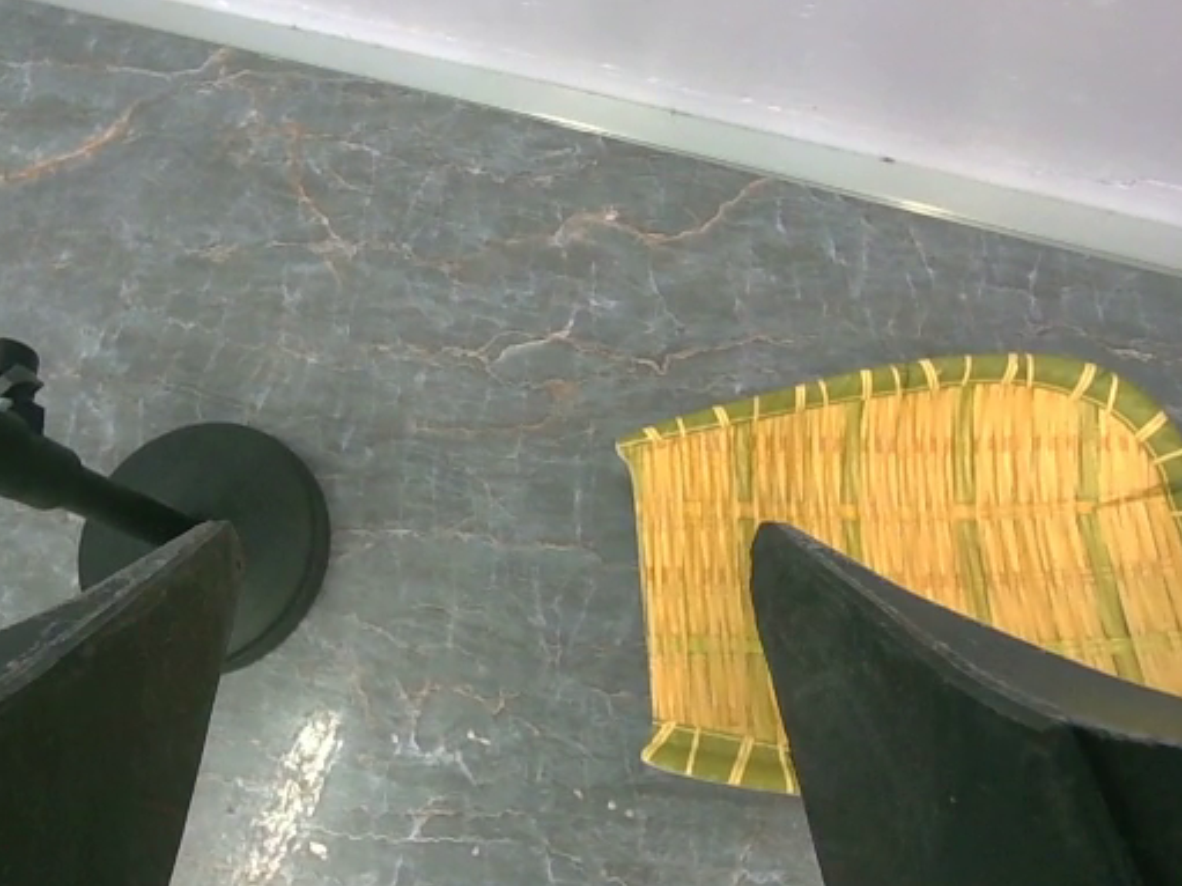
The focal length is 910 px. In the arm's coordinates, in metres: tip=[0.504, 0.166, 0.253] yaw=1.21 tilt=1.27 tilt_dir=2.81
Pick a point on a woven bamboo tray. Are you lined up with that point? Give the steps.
Woven bamboo tray: at (1014, 486)
Going straight down, the gripper lands at: (567, 696)
Offset right in the image ~ 0.180 m
Offset up in the image ~ 0.072 m
Image right, in the arm's axes = (cos(yaw), sin(yaw)) = (cos(1.21), sin(1.21)) = (0.353, 0.936)
Image up, in the arm's axes = (-sin(yaw), cos(yaw)) = (-0.936, 0.353)
Move = offset right * image right + offset up * image up = 0.180 * (0.353, 0.936) + 0.072 * (-0.936, 0.353) = (-0.004, 0.194) m
New position = tip + move = (0.504, 0.166) + (-0.004, 0.194) = (0.500, 0.360) m
Length of the move = sqrt((-0.004)**2 + 0.194**2) = 0.194 m
Lined up (within 0.02 m)? 0.194 >= 0.02, so no
